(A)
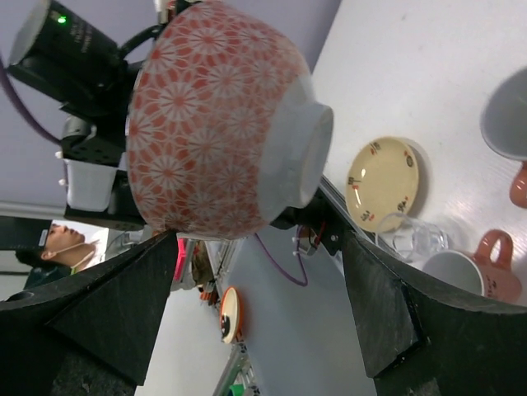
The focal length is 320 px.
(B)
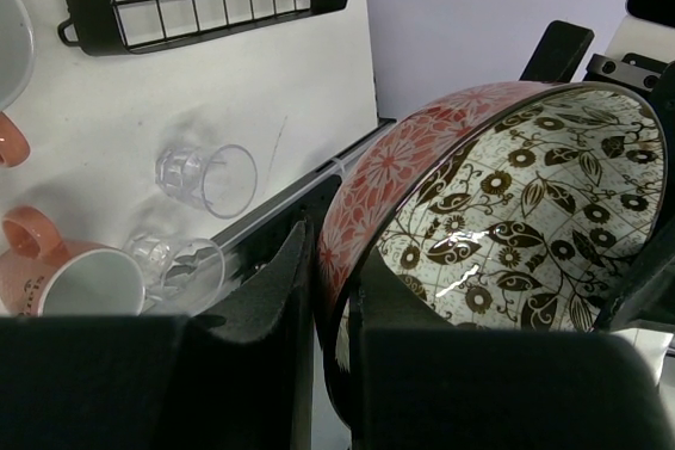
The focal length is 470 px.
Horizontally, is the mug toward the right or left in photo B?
left

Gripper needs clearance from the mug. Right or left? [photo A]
left

